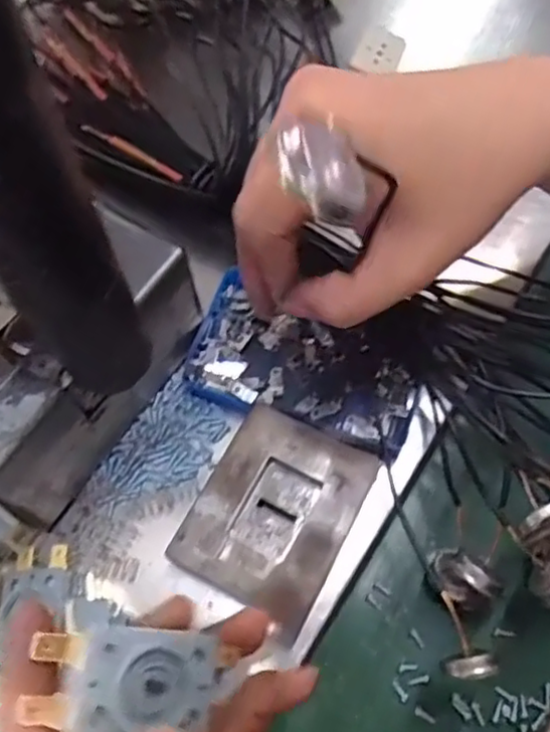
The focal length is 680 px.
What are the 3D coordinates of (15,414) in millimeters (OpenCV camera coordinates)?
(-97, 18, 256)

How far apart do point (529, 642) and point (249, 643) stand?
0.169 m

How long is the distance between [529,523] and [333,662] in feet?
0.355

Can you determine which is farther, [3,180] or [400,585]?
[400,585]

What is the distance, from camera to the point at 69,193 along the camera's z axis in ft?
0.581

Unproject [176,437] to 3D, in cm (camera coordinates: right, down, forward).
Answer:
(-4.8, 3.5, 33.1)

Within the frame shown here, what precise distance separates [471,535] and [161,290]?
0.622 ft

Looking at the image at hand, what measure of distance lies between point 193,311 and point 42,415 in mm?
95

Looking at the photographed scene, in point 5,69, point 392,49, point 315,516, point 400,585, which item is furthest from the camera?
point 392,49

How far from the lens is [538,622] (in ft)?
1.015

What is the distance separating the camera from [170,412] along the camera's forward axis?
336mm

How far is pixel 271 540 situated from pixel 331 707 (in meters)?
0.079

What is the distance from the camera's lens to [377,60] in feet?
1.306

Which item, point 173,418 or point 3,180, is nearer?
point 3,180

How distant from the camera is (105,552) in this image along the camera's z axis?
12.11 inches

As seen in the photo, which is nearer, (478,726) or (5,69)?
(5,69)

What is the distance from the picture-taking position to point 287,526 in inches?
11.68

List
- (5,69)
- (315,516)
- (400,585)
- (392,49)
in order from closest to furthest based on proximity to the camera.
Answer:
(5,69), (315,516), (400,585), (392,49)

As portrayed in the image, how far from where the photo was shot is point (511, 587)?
1.028 feet

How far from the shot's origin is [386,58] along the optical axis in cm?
39.9

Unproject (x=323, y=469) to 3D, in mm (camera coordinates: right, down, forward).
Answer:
(21, 45, 298)

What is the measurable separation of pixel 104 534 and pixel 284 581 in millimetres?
88

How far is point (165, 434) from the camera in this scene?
332 millimetres
